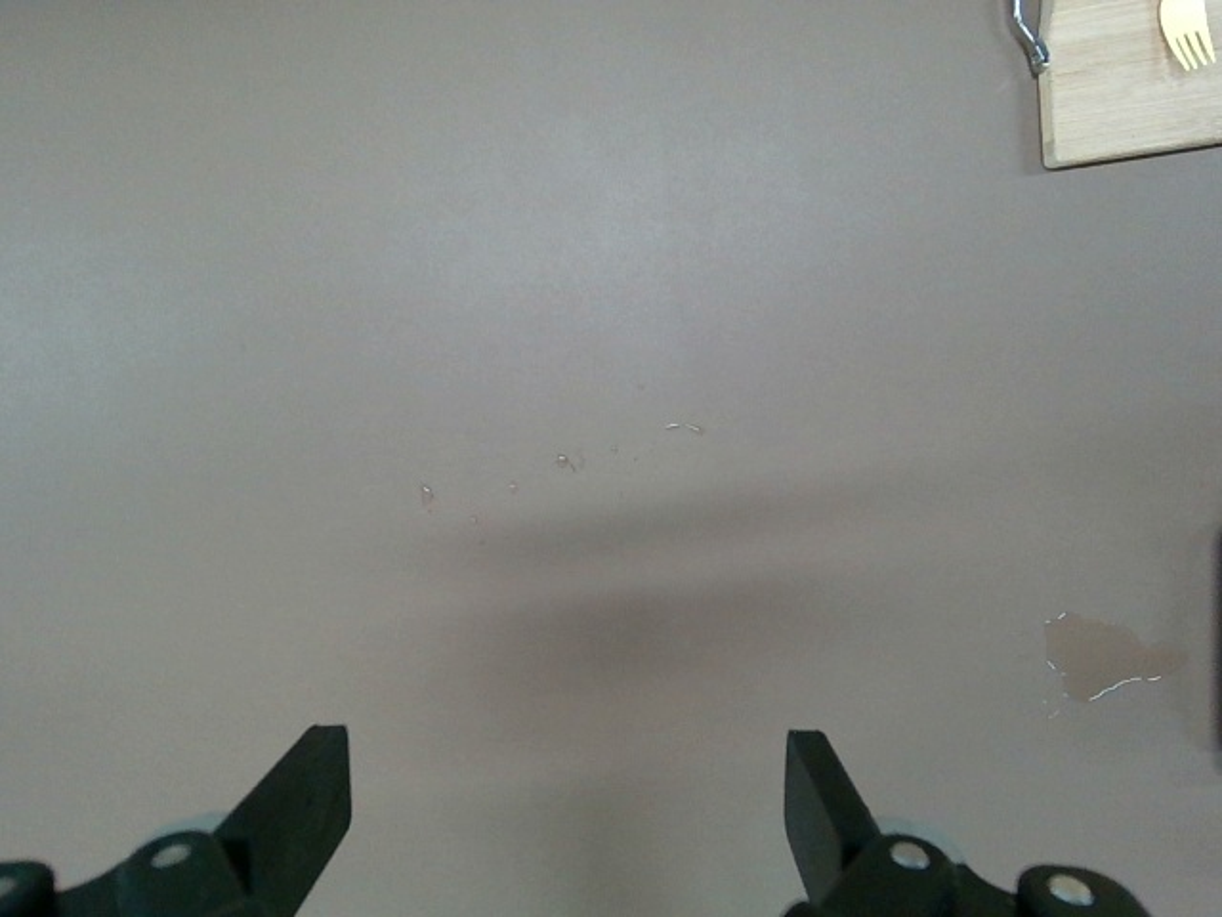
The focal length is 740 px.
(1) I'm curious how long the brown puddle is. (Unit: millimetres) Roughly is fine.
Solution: 85 mm
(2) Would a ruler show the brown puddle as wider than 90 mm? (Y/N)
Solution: N
